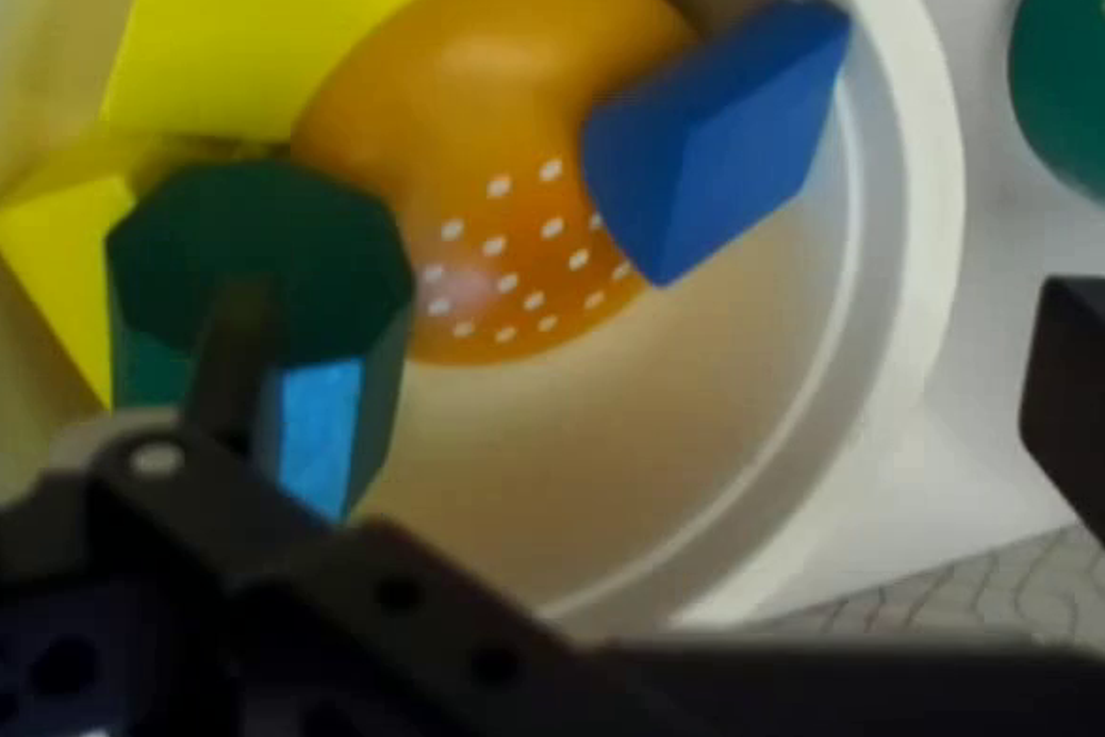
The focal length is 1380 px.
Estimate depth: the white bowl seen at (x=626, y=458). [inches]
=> The camera is 8.6 inches from the white bowl seen at (x=626, y=458).
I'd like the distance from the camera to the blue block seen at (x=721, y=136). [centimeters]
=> Its depth is about 18.0 centimeters.
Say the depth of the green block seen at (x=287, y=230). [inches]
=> Approximately 7.0 inches.
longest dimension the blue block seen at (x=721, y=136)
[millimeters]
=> Estimated 39 millimeters.
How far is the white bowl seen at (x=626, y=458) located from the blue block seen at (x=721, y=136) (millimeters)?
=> Approximately 64 millimeters.
